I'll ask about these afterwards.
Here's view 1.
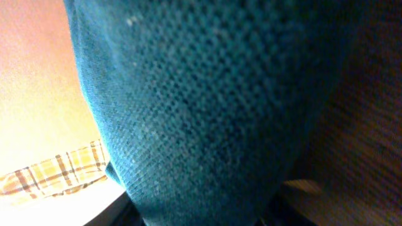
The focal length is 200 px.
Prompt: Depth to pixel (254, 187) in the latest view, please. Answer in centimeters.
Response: 6.2 cm

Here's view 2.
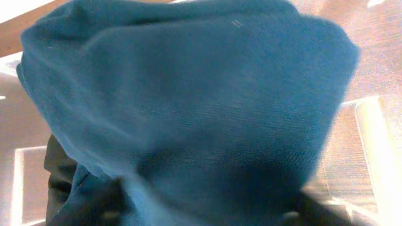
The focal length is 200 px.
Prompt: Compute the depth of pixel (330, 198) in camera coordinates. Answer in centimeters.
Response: 22.4 cm

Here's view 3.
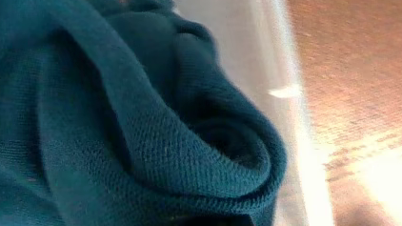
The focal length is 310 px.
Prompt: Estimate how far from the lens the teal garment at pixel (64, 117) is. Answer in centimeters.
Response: 9.5 cm

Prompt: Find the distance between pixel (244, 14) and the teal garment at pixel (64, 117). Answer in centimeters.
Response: 15.7 cm

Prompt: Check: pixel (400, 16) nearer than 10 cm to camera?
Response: no

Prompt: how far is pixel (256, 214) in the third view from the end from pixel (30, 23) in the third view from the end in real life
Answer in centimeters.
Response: 38.2 cm

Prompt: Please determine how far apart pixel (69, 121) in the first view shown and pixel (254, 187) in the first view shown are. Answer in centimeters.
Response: 44.4 cm

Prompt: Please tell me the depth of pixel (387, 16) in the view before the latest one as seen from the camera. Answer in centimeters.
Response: 23.1 cm

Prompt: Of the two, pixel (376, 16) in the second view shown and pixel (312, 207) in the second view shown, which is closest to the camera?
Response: pixel (312, 207) in the second view shown

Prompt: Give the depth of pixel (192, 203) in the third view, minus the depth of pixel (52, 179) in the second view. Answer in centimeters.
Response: -15.1 cm

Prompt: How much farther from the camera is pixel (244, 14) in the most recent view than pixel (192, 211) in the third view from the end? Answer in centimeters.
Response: 14.9 cm

